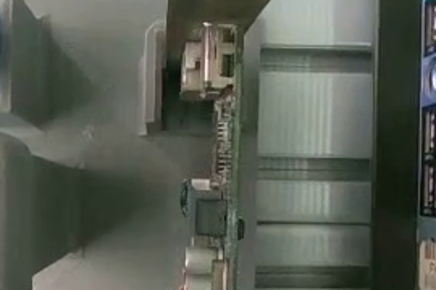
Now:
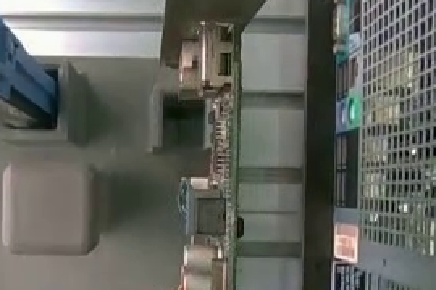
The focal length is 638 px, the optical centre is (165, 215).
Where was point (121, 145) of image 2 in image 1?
[101, 125]
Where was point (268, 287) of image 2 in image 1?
out of view
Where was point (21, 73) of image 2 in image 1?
out of view
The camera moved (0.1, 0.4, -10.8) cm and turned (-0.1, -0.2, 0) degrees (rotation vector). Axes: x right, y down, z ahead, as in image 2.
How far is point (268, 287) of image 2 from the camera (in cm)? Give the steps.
Same point in image 1: out of view, so can't triangulate
Depth by eye ~ 34.2 cm
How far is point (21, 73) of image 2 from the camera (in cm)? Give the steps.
Same point in image 1: out of view, so can't triangulate
Depth by eye ~ 23.1 cm
